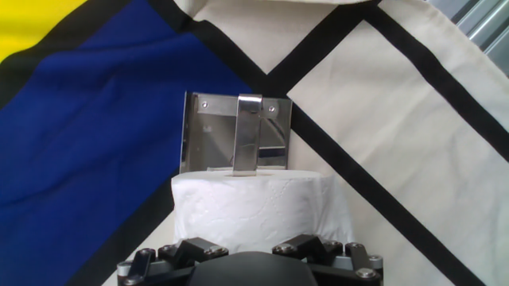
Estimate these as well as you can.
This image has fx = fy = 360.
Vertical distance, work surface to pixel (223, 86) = 0 millimeters
